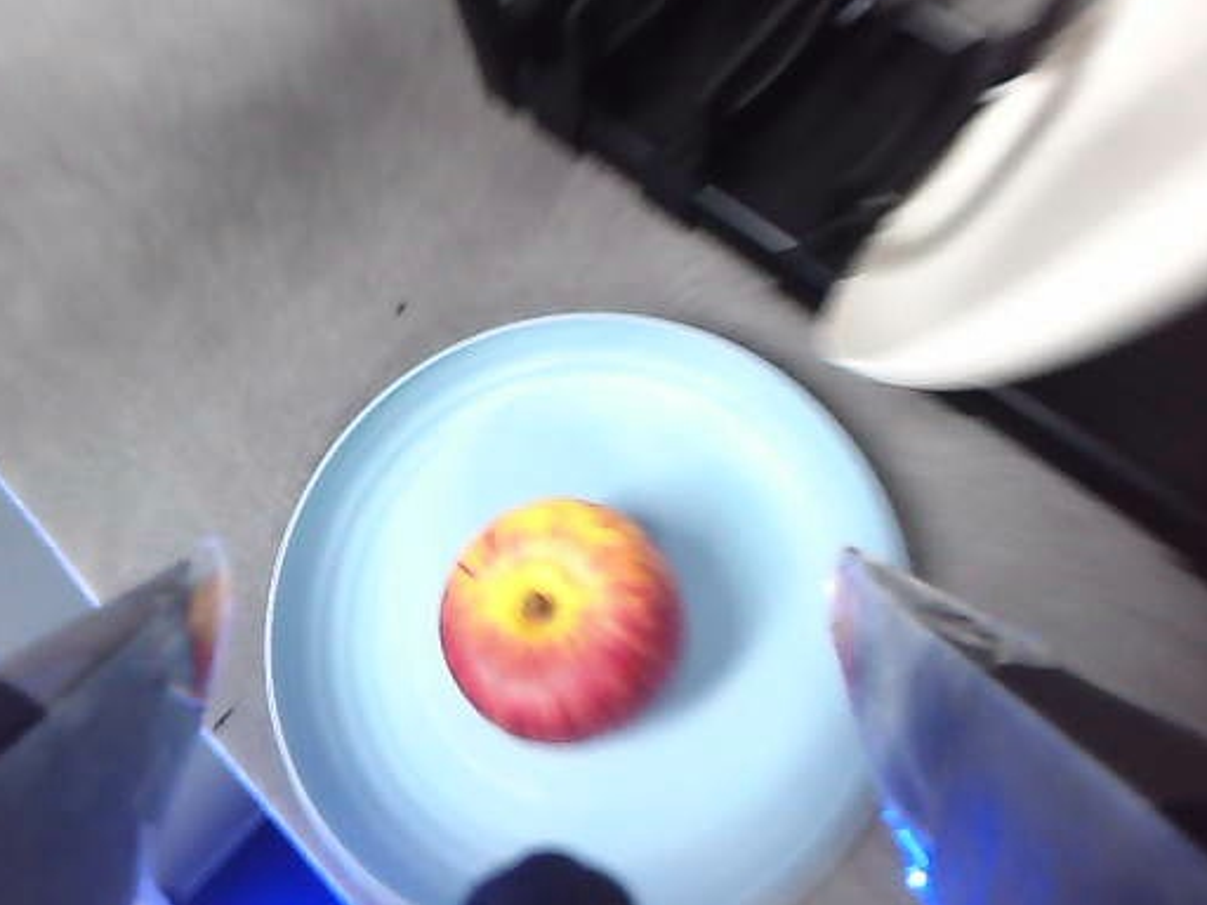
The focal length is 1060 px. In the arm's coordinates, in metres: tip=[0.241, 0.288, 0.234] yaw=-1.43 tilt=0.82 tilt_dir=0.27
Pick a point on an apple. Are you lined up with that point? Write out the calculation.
Apple: at (557, 618)
Spot straight below the gripper: (613, 735)
Offset right in the picture: about -0.012 m
Offset up in the picture: about 0.027 m
Picture right, in the arm's axes = (cos(yaw), sin(yaw)) = (cos(-1.43), sin(-1.43)) = (0.140, -0.990)
Picture up, in the arm's axes = (-sin(yaw), cos(yaw)) = (0.990, 0.140)
Move = offset right * picture right + offset up * picture up = -0.012 * (0.140, -0.990) + 0.027 * (0.990, 0.140) = (0.025, 0.016) m
New position = tip + move = (0.241, 0.288) + (0.025, 0.016) = (0.266, 0.304) m
Length of the move = sqrt(0.025^2 + 0.016^2) = 0.030 m
Lined up (within 0.02 m)? 0.030 >= 0.02, so no
